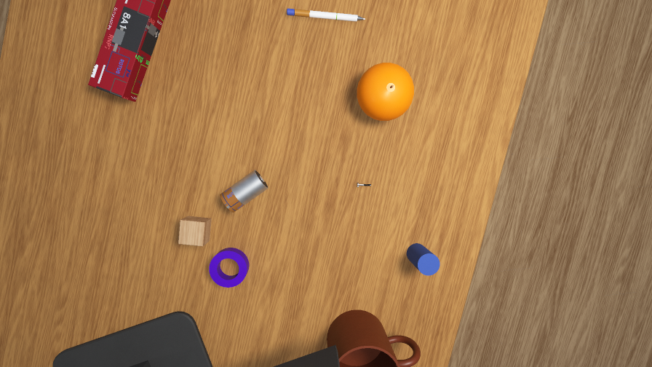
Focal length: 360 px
So is the pen @ 324,14 further from the camera than 800mm, would you say? True or false?
False.

Which one is more distant from the lens: the mug @ 367,335 or the spot at 375,362? Reply in plain English.
My answer is the spot at 375,362.

Are the camera and the block @ 194,231 more than 200mm apart? True or false?
True.

how far between the pen @ 324,14 and the mug @ 367,335
Report lengths in mm. Reply in plain English.
About 446mm, straight-line.

Camera-to-spot at 110,77 range (mm)? Reply in plain English.
Roughly 479mm.

